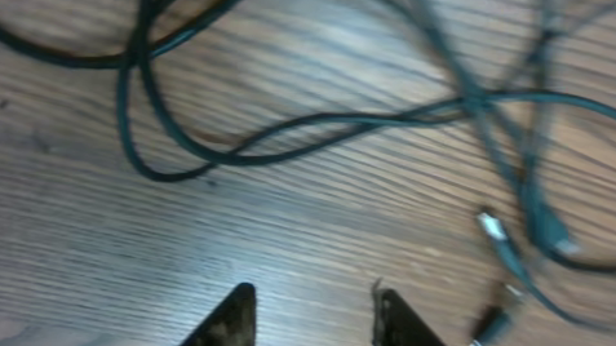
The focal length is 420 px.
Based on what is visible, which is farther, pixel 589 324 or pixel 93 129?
pixel 589 324

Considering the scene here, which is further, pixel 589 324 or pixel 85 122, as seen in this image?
pixel 589 324

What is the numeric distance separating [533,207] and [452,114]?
0.229 feet

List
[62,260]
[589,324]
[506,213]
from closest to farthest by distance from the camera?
1. [62,260]
2. [506,213]
3. [589,324]

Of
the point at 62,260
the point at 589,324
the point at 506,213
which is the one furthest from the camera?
the point at 589,324

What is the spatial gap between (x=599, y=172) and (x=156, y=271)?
22.5cm

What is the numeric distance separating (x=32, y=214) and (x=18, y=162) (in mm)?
23

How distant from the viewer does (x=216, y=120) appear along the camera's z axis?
17.5cm

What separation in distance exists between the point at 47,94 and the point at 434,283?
0.20 m

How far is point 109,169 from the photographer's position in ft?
0.58

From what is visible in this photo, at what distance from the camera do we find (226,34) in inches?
6.48

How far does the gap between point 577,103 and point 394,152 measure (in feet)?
0.30

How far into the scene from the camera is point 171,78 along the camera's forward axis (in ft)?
0.55

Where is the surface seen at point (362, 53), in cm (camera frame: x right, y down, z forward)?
(2.3, -5.0, 17.4)

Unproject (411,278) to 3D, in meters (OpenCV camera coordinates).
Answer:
(0.053, 0.054, 0.216)

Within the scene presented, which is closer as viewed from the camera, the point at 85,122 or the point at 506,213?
the point at 85,122

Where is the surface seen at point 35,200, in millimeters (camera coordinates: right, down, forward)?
(-112, 11, 176)

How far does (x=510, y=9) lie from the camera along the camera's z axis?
17.6cm

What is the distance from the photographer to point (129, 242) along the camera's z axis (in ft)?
0.62

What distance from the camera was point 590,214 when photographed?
0.22 metres

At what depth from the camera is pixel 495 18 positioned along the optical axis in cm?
17.7

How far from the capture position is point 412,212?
7.99 inches

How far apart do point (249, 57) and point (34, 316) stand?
5.99 inches
